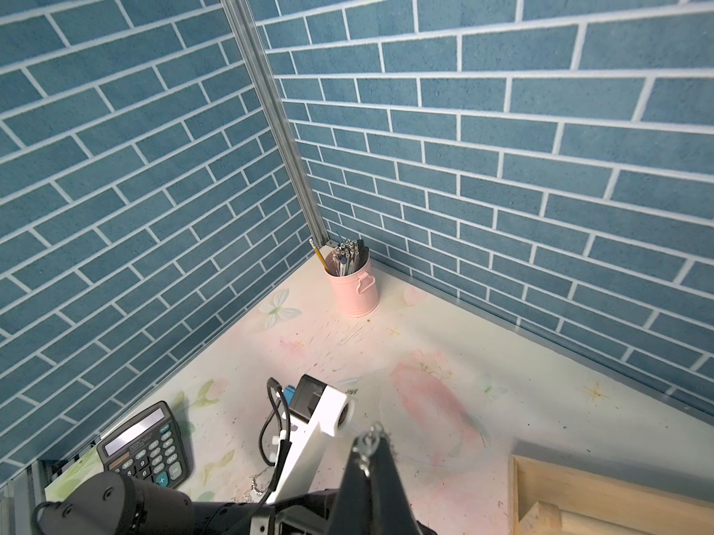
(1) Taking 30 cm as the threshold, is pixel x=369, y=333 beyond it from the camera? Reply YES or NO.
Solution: YES
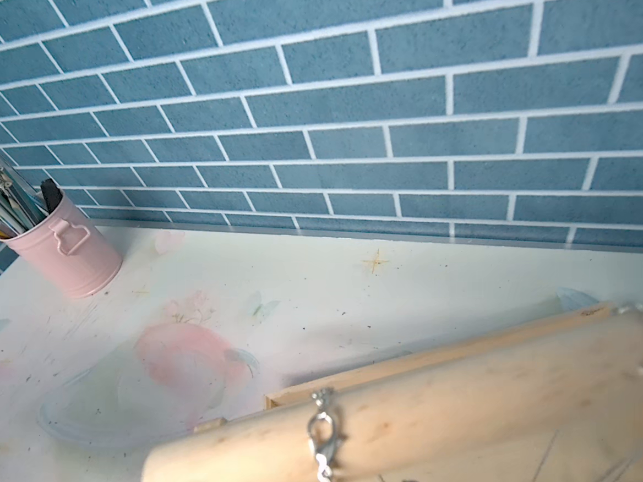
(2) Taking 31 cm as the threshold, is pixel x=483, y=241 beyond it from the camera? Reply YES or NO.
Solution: YES
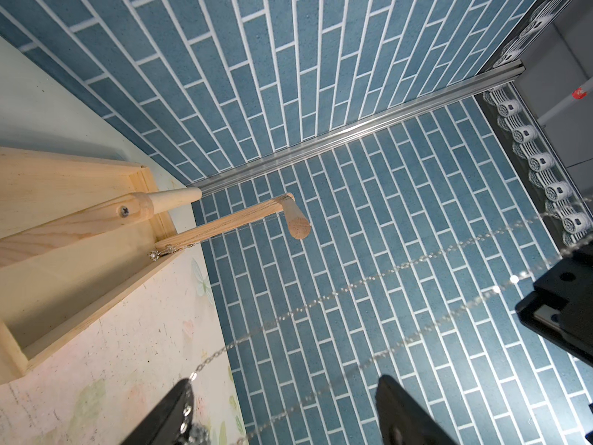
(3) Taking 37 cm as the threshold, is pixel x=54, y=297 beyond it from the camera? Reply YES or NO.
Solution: NO
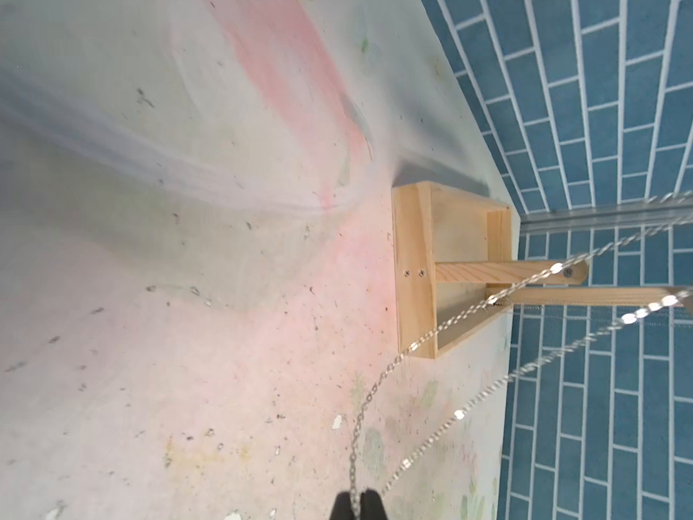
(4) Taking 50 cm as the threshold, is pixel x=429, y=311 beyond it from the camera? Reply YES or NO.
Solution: NO
